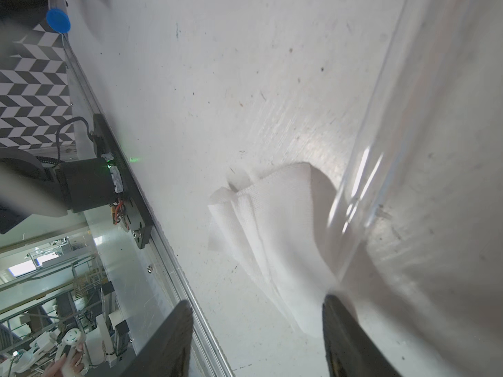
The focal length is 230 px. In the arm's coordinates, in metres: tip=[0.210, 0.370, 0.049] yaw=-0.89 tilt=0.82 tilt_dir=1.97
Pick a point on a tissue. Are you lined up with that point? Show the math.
Tissue: at (274, 222)
Where the gripper would land if lowered vertically: (291, 272)
Error right in the picture: about -0.010 m
Error up in the picture: about 0.022 m
Picture right, in the arm's axes = (cos(yaw), sin(yaw)) = (cos(-0.89), sin(-0.89)) = (0.629, -0.777)
Picture up, in the arm's axes = (-sin(yaw), cos(yaw)) = (0.777, 0.629)
Move = error right * picture right + error up * picture up = -0.010 * (0.629, -0.777) + 0.022 * (0.777, 0.629) = (0.011, 0.022) m
Target = tip + move = (0.210, 0.370) + (0.011, 0.022) = (0.221, 0.392) m
Distance to move = sqrt(0.011^2 + 0.022^2) = 0.025 m
Lined up (within 0.02 m)? 0.025 >= 0.02, so no
